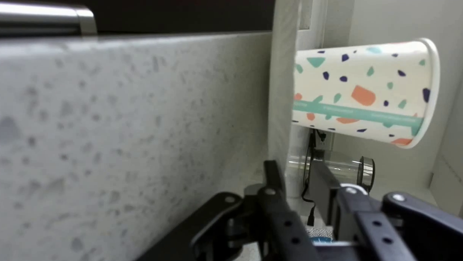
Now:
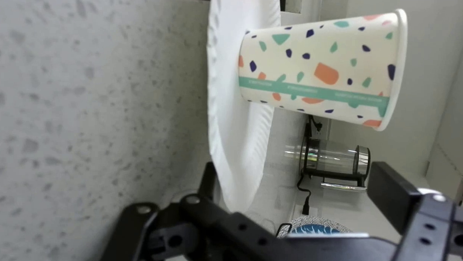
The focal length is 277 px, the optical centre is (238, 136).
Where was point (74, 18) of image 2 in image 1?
[150, 73]
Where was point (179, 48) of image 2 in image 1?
[220, 83]
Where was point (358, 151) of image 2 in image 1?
[362, 162]
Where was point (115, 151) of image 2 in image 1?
[171, 189]
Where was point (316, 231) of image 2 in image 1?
[322, 242]
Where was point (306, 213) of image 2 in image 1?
[311, 224]
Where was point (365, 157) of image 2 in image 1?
[369, 168]
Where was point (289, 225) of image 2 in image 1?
hidden
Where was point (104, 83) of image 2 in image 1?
[167, 128]
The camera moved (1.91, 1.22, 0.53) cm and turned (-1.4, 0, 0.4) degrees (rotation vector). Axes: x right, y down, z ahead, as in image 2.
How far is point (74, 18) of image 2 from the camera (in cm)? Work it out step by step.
Match in image 1: (150, 73)
Lens distortion: small
With the camera's turn undone = (150, 73) rotated by (1.4, 0, -0.4) degrees = (149, 66)
Shift in x = 149 - 74 = 75 px
Pixels from centre = 149 - 238 = -89 px
Depth = (focal length * move right - pixels from centre * move ahead) / shift = (277 * 1.91 - (-89) * 0.53) / 75 = (529.07 - (-47.17)) / 75 = 576.24 / 75 = 7.7 cm
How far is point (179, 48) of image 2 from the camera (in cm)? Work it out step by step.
Match in image 1: (220, 83)
Lens distortion: small
With the camera's turn undone = (220, 83) rotated by (1.4, 0, -0.4) degrees = (220, 76)
Shift in x = 220 - 179 = 41 px
Pixels from centre = 220 - 238 = -18 px
Depth = (focal length * move right - pixels from centre * move ahead) / shift = (277 * 1.91 - (-18) * 0.53) / 41 = (529.07 - (-9.54)) / 41 = 538.61 / 41 = 13.1 cm
